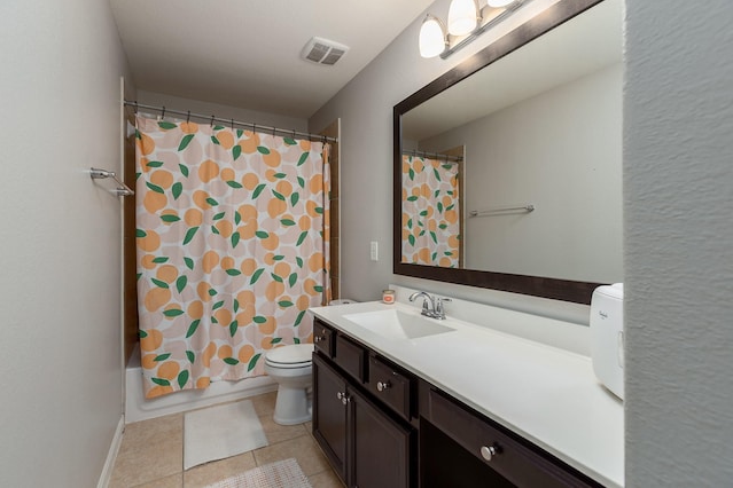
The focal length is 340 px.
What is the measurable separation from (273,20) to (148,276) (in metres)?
1.77

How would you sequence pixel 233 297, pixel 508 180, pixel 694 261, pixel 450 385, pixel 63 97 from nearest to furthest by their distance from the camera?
pixel 694 261
pixel 450 385
pixel 63 97
pixel 508 180
pixel 233 297

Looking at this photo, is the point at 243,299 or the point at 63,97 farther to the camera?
the point at 243,299

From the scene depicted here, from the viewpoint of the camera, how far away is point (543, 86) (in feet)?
4.23

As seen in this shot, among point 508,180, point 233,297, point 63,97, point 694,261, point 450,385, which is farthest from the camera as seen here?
point 233,297

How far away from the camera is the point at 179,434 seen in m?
2.09

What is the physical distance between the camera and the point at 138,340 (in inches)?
108

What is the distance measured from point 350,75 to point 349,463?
2.46 metres

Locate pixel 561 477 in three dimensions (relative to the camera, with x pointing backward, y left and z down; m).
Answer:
(-0.66, -0.37, 0.45)

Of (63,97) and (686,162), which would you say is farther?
(63,97)

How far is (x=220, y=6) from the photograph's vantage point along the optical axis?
1832 mm

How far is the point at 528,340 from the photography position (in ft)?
4.22

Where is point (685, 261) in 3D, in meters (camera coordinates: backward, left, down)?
(-0.29, -0.27, 0.02)

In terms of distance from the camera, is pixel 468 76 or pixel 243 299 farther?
pixel 243 299

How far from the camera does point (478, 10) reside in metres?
1.50

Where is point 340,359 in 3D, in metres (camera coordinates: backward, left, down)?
(-1.54, 0.12, 0.52)

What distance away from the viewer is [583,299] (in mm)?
1130

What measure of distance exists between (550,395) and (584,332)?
0.38 m

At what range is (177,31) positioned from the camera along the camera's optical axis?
6.72ft

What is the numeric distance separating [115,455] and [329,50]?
8.76ft

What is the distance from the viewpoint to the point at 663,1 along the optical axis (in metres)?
0.31

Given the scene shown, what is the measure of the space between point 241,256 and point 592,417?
2311mm

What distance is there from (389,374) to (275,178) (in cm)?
196
